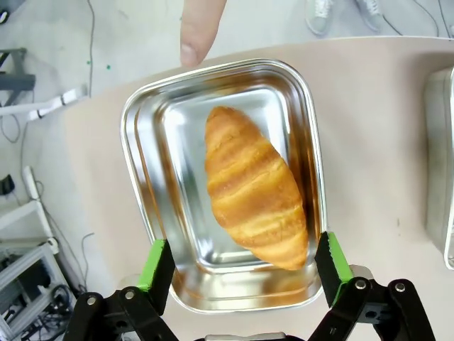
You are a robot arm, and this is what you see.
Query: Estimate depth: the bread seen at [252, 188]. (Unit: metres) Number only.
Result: 0.174
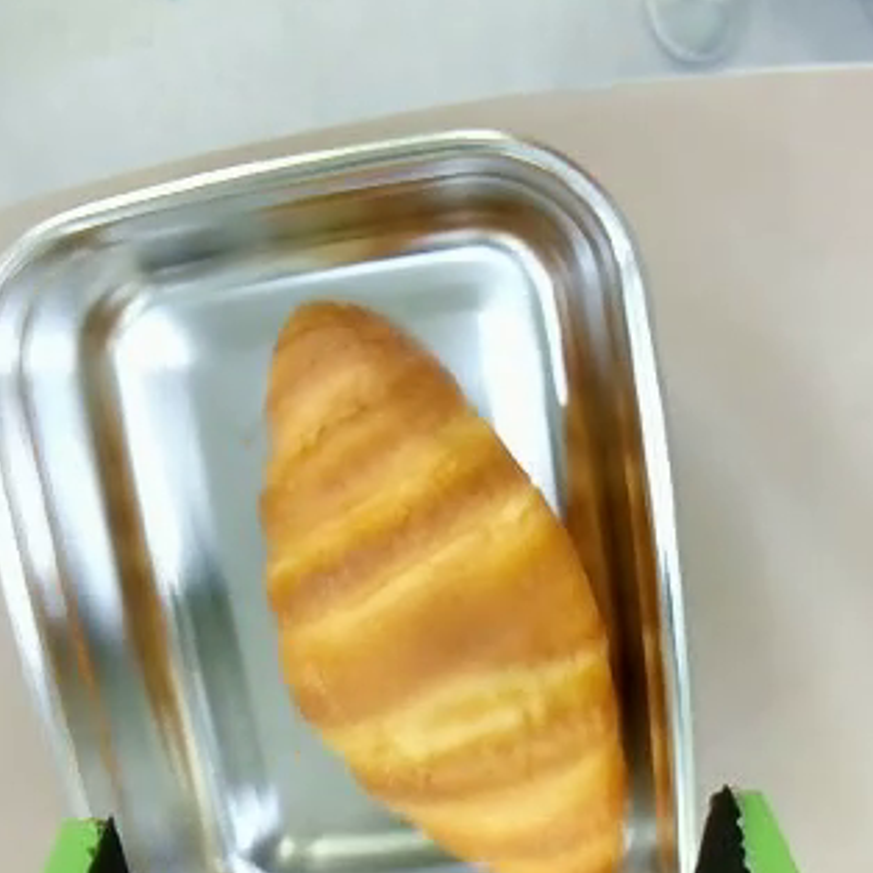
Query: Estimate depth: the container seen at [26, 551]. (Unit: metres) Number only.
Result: 0.197
